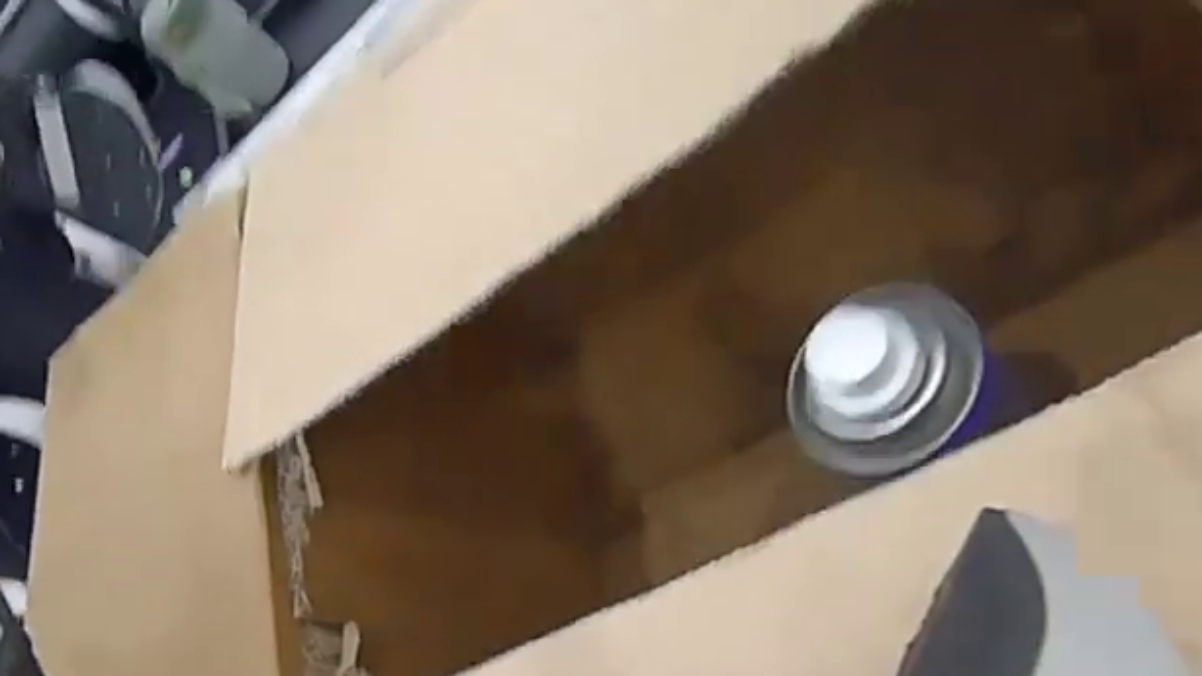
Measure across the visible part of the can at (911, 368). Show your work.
Real size ≈ 5.5 cm
Endpoints: (792, 428), (981, 333)
Size in the image = sqrt((981 - 792)^2 + (428 - 333)^2) = 212 px
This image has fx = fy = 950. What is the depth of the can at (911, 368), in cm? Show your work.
Distance from the camera = focal length * real size / size in the image = 950 * 5.5 / 212 = 24.6 cm
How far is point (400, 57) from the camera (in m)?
0.252
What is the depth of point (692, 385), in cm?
34.1
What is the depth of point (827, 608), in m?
0.157
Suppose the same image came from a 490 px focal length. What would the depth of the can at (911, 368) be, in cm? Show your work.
Distance from the camera = focal length * real size / size in the image = 490 * 5.5 / 212 = 12.7 cm
